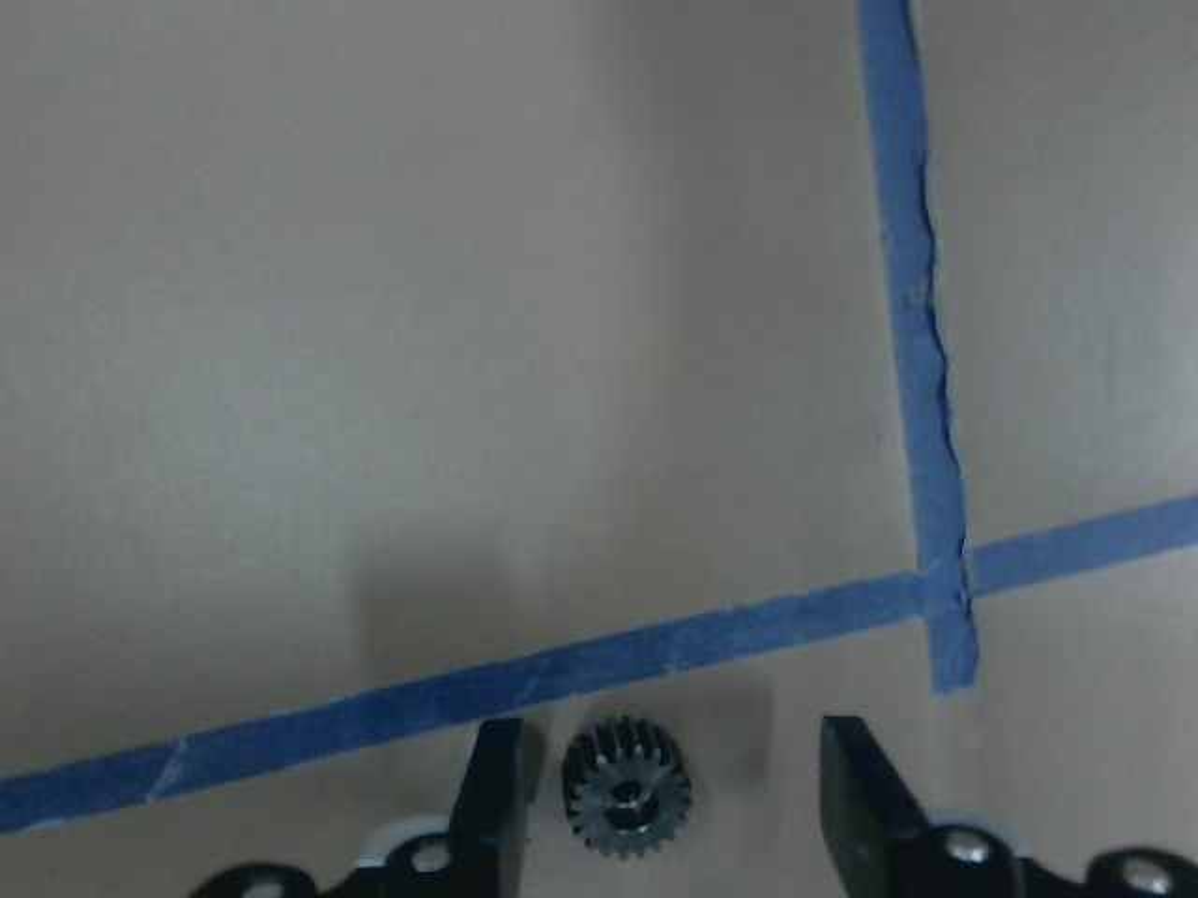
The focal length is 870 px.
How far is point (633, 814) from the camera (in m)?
0.149
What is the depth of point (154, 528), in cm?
13.9
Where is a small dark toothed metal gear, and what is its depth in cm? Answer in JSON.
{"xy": [626, 784], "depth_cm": 15.1}
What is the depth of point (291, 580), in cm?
14.3
